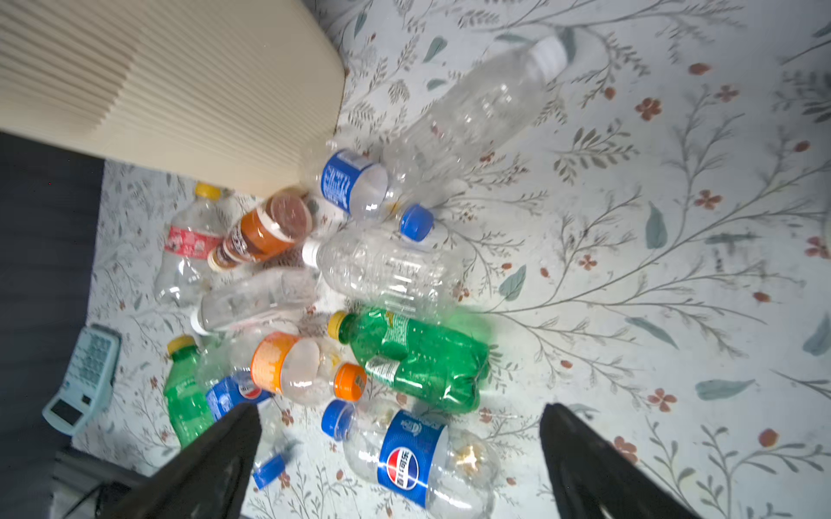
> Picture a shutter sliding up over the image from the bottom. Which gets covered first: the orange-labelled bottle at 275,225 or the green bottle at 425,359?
The green bottle
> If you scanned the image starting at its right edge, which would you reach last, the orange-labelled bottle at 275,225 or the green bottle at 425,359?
The orange-labelled bottle
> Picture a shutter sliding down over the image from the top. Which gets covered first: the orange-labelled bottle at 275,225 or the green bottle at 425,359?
The orange-labelled bottle
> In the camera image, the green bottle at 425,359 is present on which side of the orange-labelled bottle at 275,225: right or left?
Right
